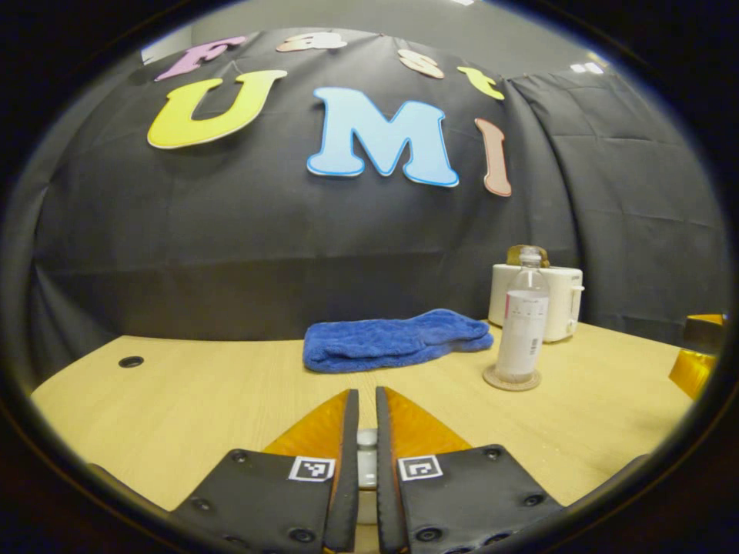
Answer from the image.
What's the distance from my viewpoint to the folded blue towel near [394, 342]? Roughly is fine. From the lens, the folded blue towel near [394, 342] is about 41 centimetres away.
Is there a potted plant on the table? No, there is no potted plant on the table.
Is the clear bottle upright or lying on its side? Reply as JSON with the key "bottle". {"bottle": "upright"}
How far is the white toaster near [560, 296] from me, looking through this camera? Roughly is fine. From where the picture was taken, the white toaster near [560, 296] is about 38 centimetres away.
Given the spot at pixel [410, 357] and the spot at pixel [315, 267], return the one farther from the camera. Comparing how far the spot at pixel [410, 357] and the spot at pixel [315, 267] are from the camera, the farther is the spot at pixel [315, 267].
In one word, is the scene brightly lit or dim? Bright
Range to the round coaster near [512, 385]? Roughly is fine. Relative to the camera, the round coaster near [512, 385] sits at a depth of 27 centimetres.
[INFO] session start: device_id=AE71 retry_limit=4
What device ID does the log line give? Device ID AE71
